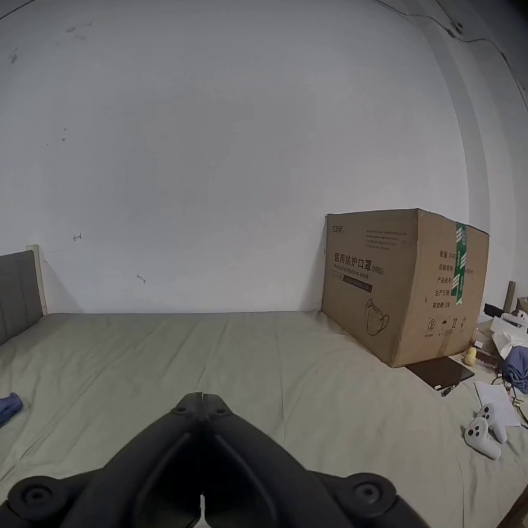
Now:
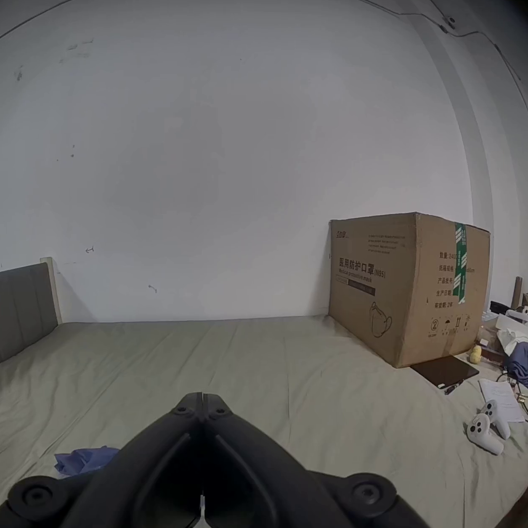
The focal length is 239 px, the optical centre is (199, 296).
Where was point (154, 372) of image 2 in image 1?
[141, 367]
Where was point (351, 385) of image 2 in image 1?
[347, 384]
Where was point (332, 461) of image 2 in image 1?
[331, 461]
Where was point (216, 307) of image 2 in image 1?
[206, 300]
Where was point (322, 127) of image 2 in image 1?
[322, 121]
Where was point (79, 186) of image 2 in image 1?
[69, 172]
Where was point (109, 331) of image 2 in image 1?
[95, 323]
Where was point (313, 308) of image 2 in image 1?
[306, 303]
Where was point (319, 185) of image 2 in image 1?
[317, 178]
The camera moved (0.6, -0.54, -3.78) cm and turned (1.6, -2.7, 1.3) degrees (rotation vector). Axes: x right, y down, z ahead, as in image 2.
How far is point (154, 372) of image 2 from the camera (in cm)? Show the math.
Same point in image 1: (141, 367)
Lens distortion: small
Without the rotation = (141, 367) rotated by (-1.6, 2.7, -1.3) degrees = (154, 375)
Disparity in y = 375 − 372 = 3 px, too small to triangulate
Depth by eye ≈ 70.1 cm
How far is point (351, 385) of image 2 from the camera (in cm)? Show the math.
Same point in image 1: (347, 384)
Lens distortion: too large to triangulate
Depth by eye ≈ 54.7 cm
